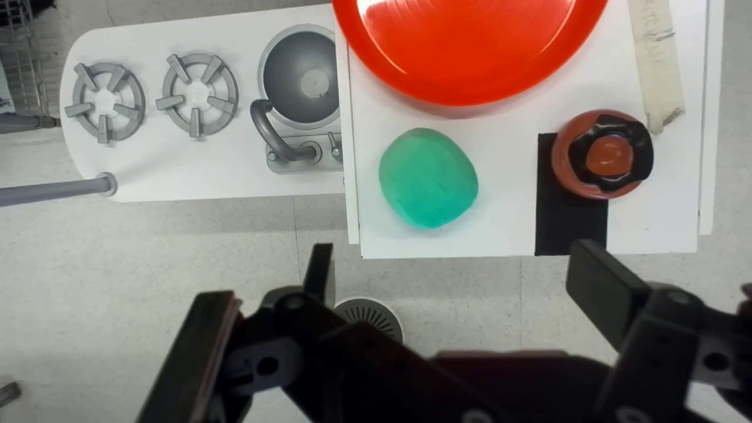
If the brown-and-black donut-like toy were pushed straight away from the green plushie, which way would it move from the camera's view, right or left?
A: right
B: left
A
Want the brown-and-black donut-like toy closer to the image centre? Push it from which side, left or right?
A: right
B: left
A
